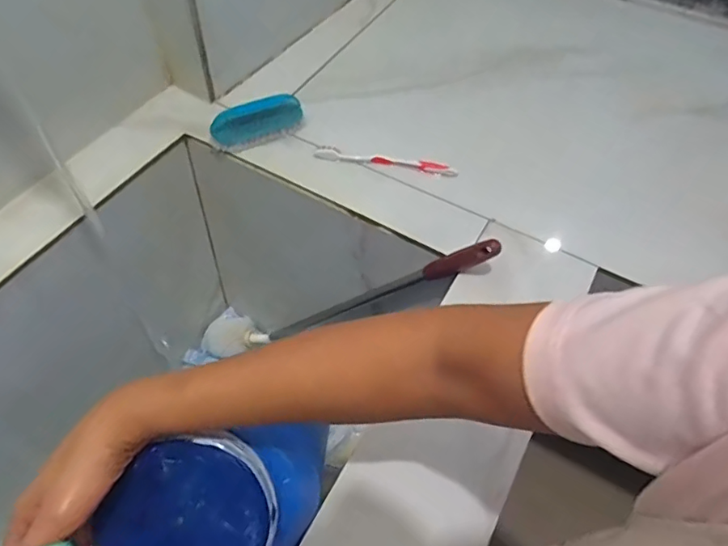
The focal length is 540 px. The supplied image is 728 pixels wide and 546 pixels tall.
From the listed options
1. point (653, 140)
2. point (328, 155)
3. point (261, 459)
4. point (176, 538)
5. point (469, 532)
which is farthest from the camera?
point (653, 140)

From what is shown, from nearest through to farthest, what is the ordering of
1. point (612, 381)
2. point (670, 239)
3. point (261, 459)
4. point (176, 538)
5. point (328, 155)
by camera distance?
1. point (612, 381)
2. point (176, 538)
3. point (261, 459)
4. point (328, 155)
5. point (670, 239)

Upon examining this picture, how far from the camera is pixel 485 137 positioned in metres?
0.899

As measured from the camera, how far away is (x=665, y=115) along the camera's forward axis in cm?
80.8

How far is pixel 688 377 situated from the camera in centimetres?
22.0

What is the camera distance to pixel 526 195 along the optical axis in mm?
947

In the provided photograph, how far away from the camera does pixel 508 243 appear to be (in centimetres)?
62.5

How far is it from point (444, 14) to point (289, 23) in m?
0.382

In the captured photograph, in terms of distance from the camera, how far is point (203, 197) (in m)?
0.809

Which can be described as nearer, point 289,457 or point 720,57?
point 289,457

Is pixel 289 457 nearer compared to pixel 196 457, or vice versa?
pixel 196 457

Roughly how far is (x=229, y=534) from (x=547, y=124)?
2.432 feet

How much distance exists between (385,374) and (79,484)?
19.4 centimetres

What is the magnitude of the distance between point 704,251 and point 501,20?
0.587 meters

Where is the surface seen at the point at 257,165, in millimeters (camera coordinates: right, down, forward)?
(-133, -134, 667)

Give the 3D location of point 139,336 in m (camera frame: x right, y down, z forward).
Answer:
(-0.277, 0.077, 0.655)

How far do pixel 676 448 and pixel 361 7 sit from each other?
85.3 cm

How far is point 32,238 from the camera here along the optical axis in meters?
0.587

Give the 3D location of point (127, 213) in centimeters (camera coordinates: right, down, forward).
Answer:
(-38.7, -9.7, 86.6)

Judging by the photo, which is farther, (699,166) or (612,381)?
(699,166)

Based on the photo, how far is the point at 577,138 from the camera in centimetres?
86.1

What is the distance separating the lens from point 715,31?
0.966m

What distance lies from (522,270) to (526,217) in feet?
1.221
